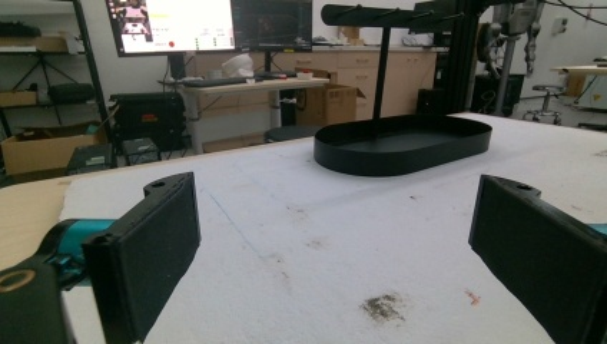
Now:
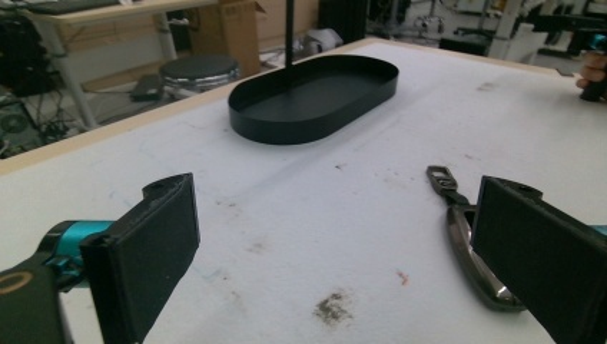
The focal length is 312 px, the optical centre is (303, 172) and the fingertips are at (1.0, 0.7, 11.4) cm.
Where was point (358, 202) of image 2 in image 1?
[430, 227]
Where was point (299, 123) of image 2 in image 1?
[378, 156]
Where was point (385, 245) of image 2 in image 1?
[455, 266]
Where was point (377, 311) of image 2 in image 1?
[435, 321]
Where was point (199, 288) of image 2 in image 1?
[253, 264]
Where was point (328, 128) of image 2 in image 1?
[408, 167]
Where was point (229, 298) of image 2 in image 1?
[278, 277]
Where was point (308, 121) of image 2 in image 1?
[387, 154]
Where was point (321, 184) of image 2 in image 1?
[392, 208]
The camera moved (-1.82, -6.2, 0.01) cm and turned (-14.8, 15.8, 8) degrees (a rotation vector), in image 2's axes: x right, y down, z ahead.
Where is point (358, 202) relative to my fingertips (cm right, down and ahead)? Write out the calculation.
Same point in image 1: (430, 227)
Lens distortion: small
With the camera's turn undone = (430, 227) rotated by (14.8, -15.8, -8) degrees = (338, 133)
Disparity in y = 133 - 202 = -69 px
Pixels from centre = 133 - 172 = -39 px
Depth = (focal length · move down - pixels from centre · move ahead) / disparity = (312 · (-6.2) - (-39) · 0.01) / (-69) = (-1934.4 - (-0.39)) / (-69) = -1934.01 / (-69) = 28.0 cm
Right of the camera = (x - centre x) · depth / focal length = (358 - 303) · 28.0 / 312 = 4.9 cm
Down from the camera = (y - centre y) · depth / focal length = (202 - 172) · 28.0 / 312 = 2.7 cm
Offset = (right, down, depth) - fingertips = (4.9, 2.7, 28.0) - (1.0, 0.7, 11.4) = (3.9, 2.0, 16.6) cm
Is that point where the fingertips would close? no
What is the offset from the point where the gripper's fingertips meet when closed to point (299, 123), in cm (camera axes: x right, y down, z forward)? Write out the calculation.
Same point in image 1: (378, 156)
Lens distortion: small
With the camera's turn undone = (378, 156) rotated by (14.8, -15.8, -8) degrees = (283, 69)
Disparity in y = 69 - 123 = -54 px
Pixels from centre = 69 - 172 = -103 px
Depth = (focal length · move down - pixels from centre · move ahead) / disparity = (312 · (-6.2) - (-103) · 0.01) / (-54) = (-1934.4 - (-1.03)) / (-54) = -1933.37 / (-54) = 35.8 cm
Right of the camera = (x - centre x) · depth / focal length = (299 - 303) · 35.8 / 312 = -0.5 cm
Down from the camera = (y - centre y) · depth / focal length = (123 - 172) · 35.8 / 312 = -5.6 cm
Offset = (right, down, depth) - fingertips = (-0.5, -5.6, 35.8) - (1.0, 0.7, 11.4) = (-1.5, -6.3, 24.4) cm
Is that point where the fingertips would close? no
